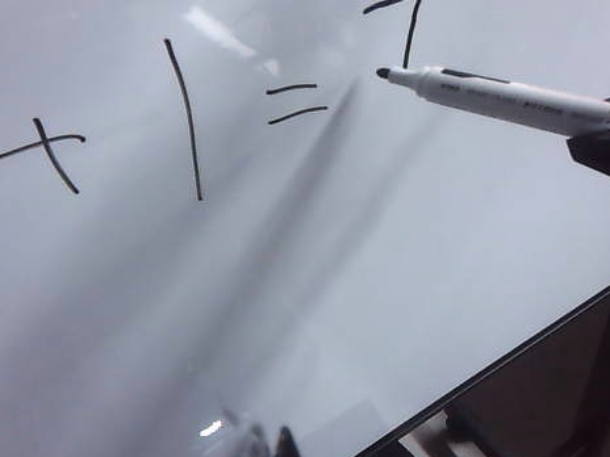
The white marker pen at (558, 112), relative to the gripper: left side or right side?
right
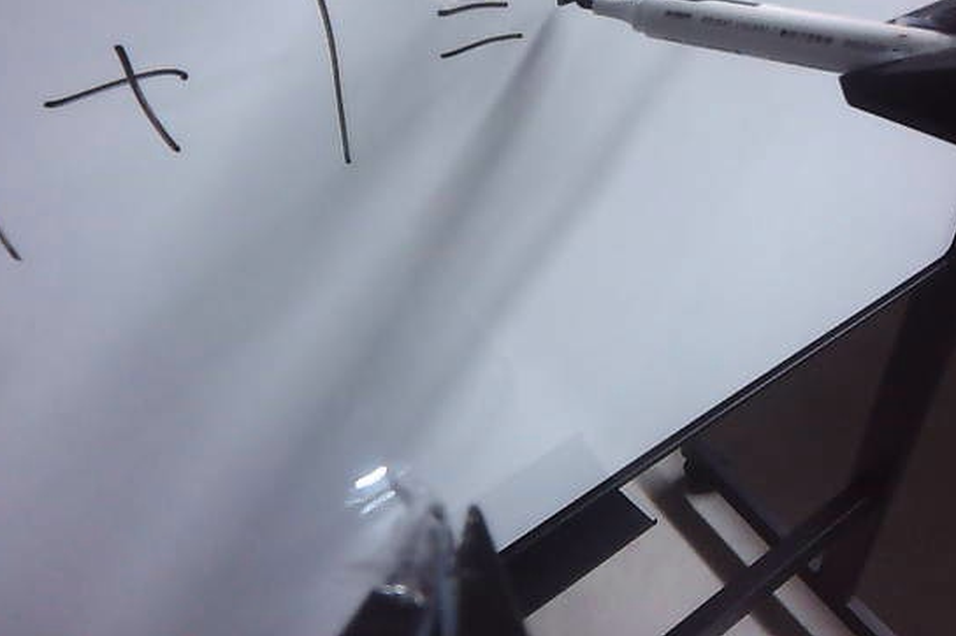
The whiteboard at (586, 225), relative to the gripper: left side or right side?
right
